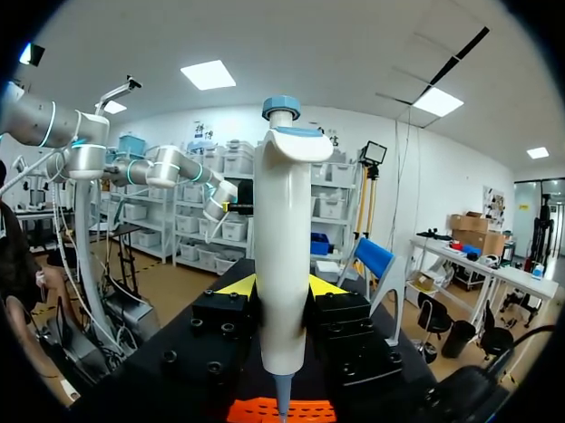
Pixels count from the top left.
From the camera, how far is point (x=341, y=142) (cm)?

260.9 centimetres

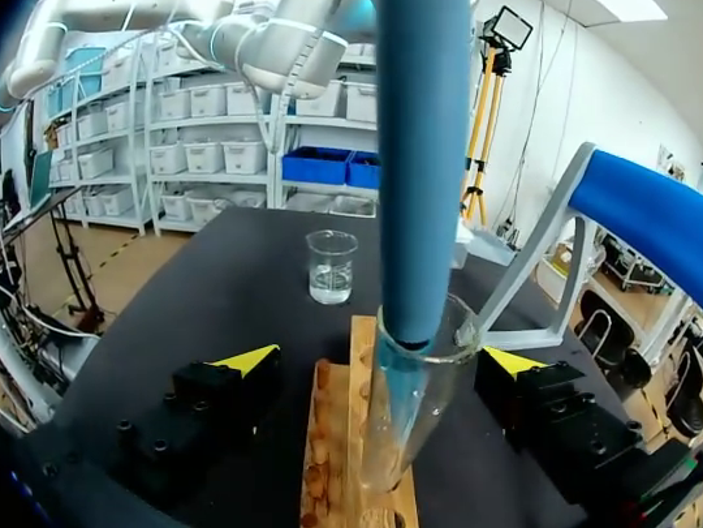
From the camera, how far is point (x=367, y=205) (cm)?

208.9 centimetres

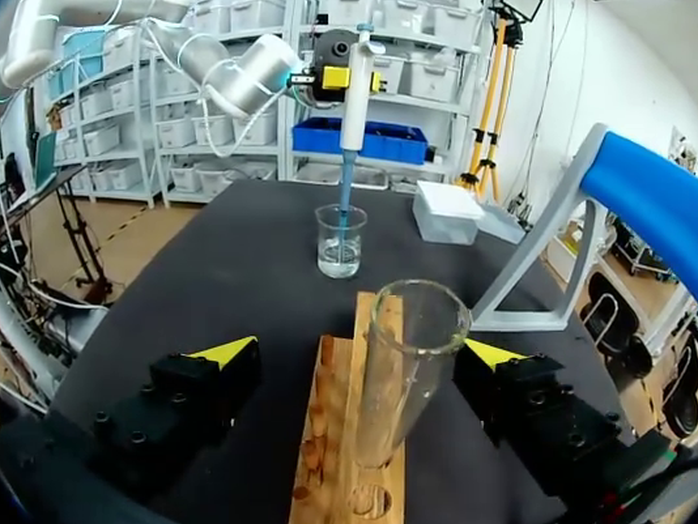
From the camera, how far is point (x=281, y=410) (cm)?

22.1 centimetres

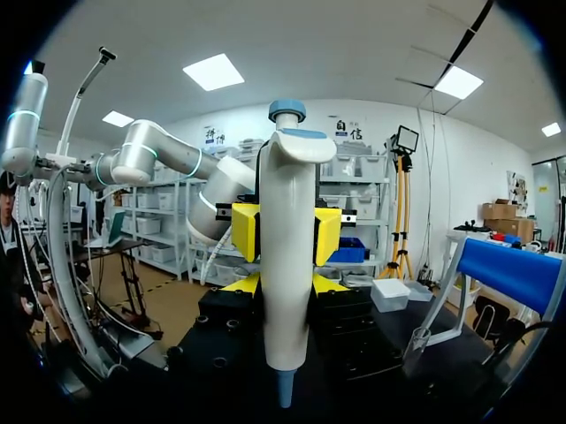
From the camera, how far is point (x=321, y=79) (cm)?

189.8 centimetres

